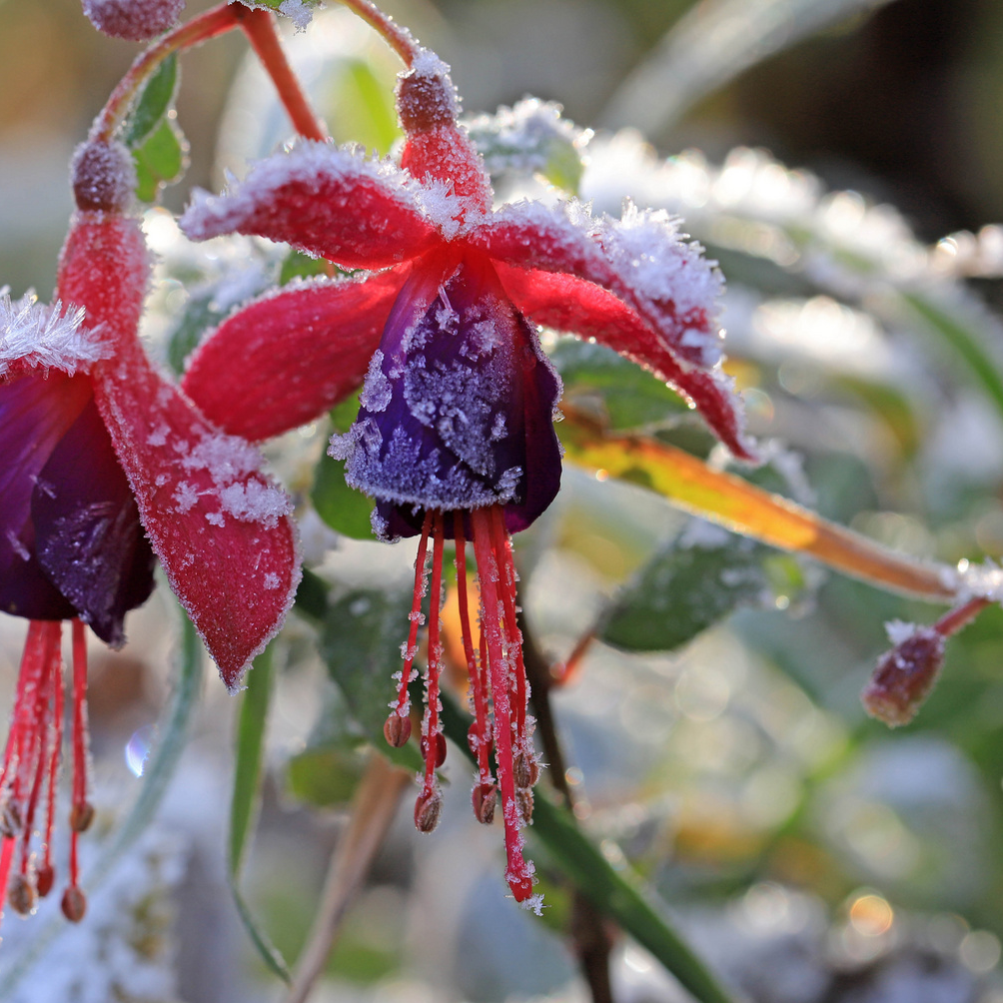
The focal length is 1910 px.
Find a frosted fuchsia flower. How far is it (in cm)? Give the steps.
Pixel: (448, 376)
Endpoints: (403, 78), (531, 887)
Span in the image = sqrt((531 - 403)**2 + (887 - 78)**2) = 819 px
Real span ~ 6.2 cm
Distance from the camera = focal length * real span / span in the image = 1910 * 6.2 / 819 = 14.5 cm
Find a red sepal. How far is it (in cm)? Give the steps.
Pixel: (184, 463)
Endpoints: (77, 217), (262, 647)
Span in the image = sqrt((262 - 77)**2 + (647 - 217)**2) = 468 px
Real span ~ 3.7 cm
Distance from the camera = focal length * real span / span in the image = 1910 * 3.7 / 468 = 15.1 cm
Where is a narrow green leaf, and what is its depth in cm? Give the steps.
Pixel: (249, 802)
Endpoints: (252, 663), (278, 977)
Span in the image = sqrt((278 - 252)**2 + (977 - 663)**2) = 315 px
Real span ~ 2.9 cm
Distance from the camera = focal length * real span / span in the image = 1910 * 2.9 / 315 = 17.6 cm
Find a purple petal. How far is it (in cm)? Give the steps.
Pixel: (454, 403)
Endpoints: (451, 506), (467, 255)
Span in the image = sqrt((467 - 451)**2 + (506 - 255)**2) = 252 px
Real span ~ 1.9 cm
Distance from the camera = focal length * real span / span in the image = 1910 * 1.9 / 252 = 14.4 cm
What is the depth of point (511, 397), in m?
0.14
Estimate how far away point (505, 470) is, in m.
0.14
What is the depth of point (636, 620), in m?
0.19
